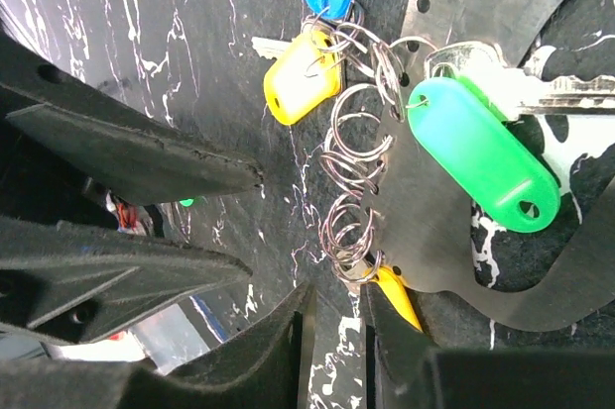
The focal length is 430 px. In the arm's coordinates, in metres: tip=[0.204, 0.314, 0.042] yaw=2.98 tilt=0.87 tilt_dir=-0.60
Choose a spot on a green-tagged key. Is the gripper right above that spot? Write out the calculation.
Green-tagged key: pixel (482, 146)
Spot straight below the gripper: (384, 262)
Error right in the picture ≈ 0.038 m
Error up in the picture ≈ 0.057 m
Picture right, in the arm's axes = (cos(yaw), sin(yaw)) = (cos(2.98), sin(2.98)) = (-0.987, 0.161)
Picture up, in the arm's axes = (-sin(yaw), cos(yaw)) = (-0.161, -0.987)
Move = error right * picture right + error up * picture up = 0.038 * (-0.987, 0.161) + 0.057 * (-0.161, -0.987) = (-0.047, -0.050) m
Goal = tip + move = (0.204, 0.314) + (-0.047, -0.050) = (0.157, 0.264) m
Length of the move = sqrt((-0.047)^2 + (-0.050)^2) = 0.069 m
Lined up (within 0.02 m)? 0.069 >= 0.02, so no
